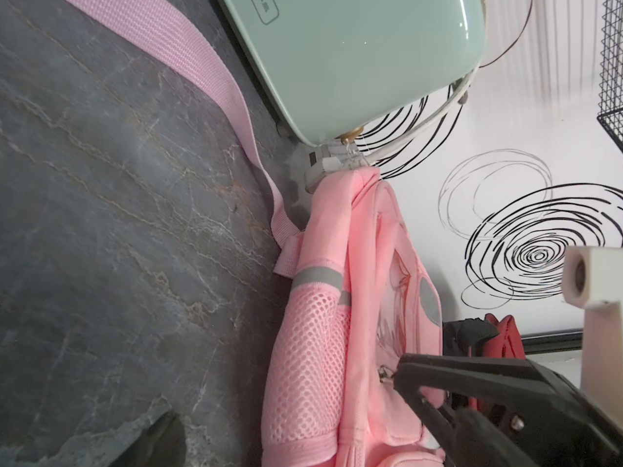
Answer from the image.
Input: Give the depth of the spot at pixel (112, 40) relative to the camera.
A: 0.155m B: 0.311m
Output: A: 0.155m
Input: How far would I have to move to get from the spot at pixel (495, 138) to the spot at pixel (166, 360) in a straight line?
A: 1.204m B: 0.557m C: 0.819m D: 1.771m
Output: B: 0.557m
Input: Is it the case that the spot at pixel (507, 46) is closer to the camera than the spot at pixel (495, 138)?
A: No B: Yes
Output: B: Yes
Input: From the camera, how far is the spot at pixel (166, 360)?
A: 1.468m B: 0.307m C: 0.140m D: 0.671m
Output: C: 0.140m
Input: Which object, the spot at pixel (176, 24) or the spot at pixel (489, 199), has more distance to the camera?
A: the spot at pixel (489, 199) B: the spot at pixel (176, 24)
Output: A: the spot at pixel (489, 199)
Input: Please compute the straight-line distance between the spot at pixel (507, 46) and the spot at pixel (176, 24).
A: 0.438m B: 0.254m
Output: A: 0.438m
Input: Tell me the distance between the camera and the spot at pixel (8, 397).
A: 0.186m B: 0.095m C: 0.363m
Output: B: 0.095m
